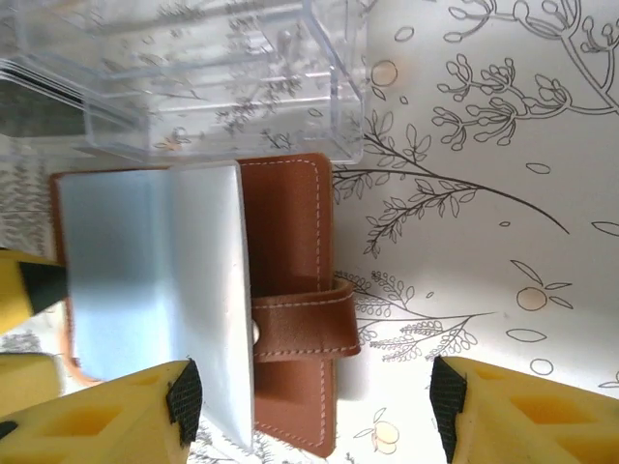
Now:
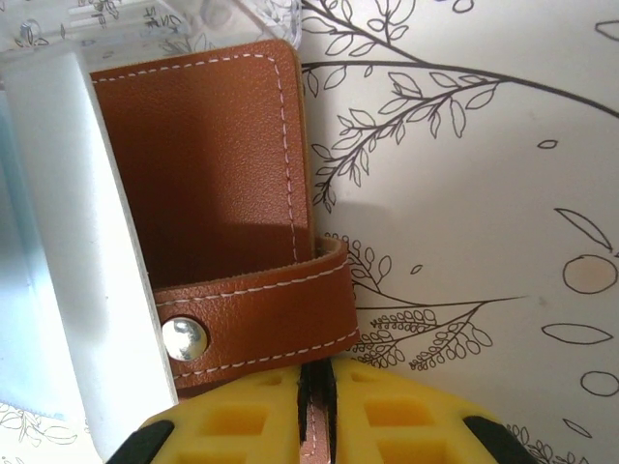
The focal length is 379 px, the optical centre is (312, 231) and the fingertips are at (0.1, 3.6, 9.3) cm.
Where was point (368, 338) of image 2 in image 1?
[398, 340]
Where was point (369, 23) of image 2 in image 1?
[404, 151]
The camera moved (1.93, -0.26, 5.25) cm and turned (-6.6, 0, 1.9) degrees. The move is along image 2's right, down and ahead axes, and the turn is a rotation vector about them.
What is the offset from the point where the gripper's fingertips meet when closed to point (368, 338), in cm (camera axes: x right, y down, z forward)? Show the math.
Same point in image 1: (398, 340)
Lens distortion: small
Without the rotation = (398, 340) rotated by (6.6, 0, -1.9) degrees = (399, 291)
Shift in y = 291 - 338 = -47 px
Pixels from centre = 291 - 231 = 60 px
Depth = (focal length * move down - pixels from centre * move ahead) / shift = (379 * (-0.26) - 60 * 5.25) / (-47) = (-98.54 - 315) / (-47) = -413.54 / (-47) = 8.8 cm
Right of the camera = (x - centre x) * depth / focal length = (368 - 312) * 8.8 / 379 = 1.3 cm
Down from the camera = (y - centre y) * depth / focal length = (338 - 231) * 8.8 / 379 = 2.5 cm
Offset = (right, down, depth) - fingertips = (1.3, 2.5, 8.8) - (0.1, 3.6, 9.3) = (1.2, -1.1, -0.5) cm
Would the fingertips close on that exact spot? maybe
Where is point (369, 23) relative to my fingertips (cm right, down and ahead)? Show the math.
Same point in image 1: (404, 151)
Lens distortion: small
Without the rotation = (404, 151) rotated by (6.6, 0, -1.9) degrees = (403, 101)
Shift in y = 101 - 23 = 78 px
Pixels from centre = 101 - 231 = -130 px
Depth = (focal length * move down - pixels from centre * move ahead) / shift = (379 * (-0.26) - (-130) * 5.25) / 78 = (-98.54 - (-682.5)) / 78 = 583.96 / 78 = 7.5 cm
Right of the camera = (x - centre x) * depth / focal length = (369 - 312) * 7.5 / 379 = 1.1 cm
Down from the camera = (y - centre y) * depth / focal length = (23 - 231) * 7.5 / 379 = -4.1 cm
Offset = (right, down, depth) - fingertips = (1.1, -4.1, 7.5) - (0.1, 3.6, 9.3) = (1.0, -7.7, -1.8) cm
Would the fingertips close on that exact spot? no
